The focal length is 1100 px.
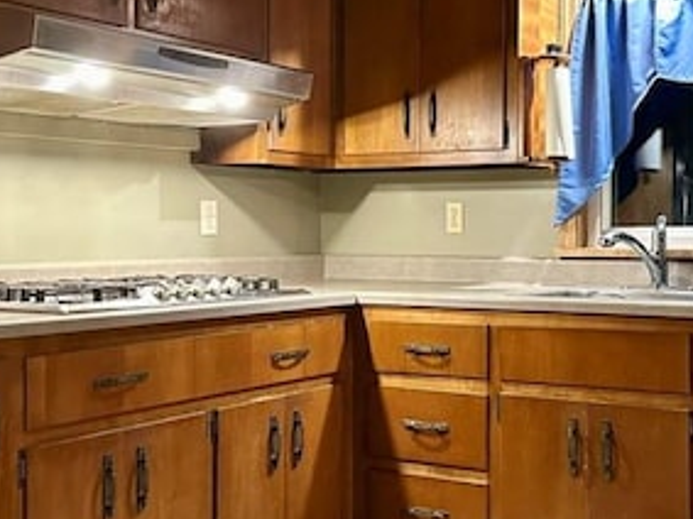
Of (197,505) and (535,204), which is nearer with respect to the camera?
(197,505)

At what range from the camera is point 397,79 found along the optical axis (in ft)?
12.9

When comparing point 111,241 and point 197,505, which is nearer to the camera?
point 197,505

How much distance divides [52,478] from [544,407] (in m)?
1.35

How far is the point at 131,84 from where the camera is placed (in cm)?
310

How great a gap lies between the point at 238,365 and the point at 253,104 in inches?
36.3

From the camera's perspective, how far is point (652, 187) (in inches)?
146

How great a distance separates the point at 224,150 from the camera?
376cm

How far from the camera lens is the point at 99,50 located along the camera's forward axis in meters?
2.85

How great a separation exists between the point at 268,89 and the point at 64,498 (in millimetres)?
1427

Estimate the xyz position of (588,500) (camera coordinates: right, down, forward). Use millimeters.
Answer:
(684, 680, 3070)

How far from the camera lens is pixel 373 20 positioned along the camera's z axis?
13.1ft

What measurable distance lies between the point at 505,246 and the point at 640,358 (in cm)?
102

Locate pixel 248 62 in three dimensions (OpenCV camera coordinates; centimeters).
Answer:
(-29, -60, 338)

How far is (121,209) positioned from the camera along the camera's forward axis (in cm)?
357

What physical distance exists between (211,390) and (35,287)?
533 mm

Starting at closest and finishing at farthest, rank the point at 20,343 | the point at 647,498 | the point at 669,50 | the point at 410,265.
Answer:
the point at 20,343 < the point at 647,498 < the point at 669,50 < the point at 410,265

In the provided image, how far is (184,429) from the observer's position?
9.58ft

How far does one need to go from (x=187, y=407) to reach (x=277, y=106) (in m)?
1.15

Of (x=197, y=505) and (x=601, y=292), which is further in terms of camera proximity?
(x=601, y=292)

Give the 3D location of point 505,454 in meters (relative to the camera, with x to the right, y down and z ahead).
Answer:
(0.47, 0.57, 3.23)

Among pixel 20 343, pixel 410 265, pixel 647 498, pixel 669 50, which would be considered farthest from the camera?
pixel 410 265

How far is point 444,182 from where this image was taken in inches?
159
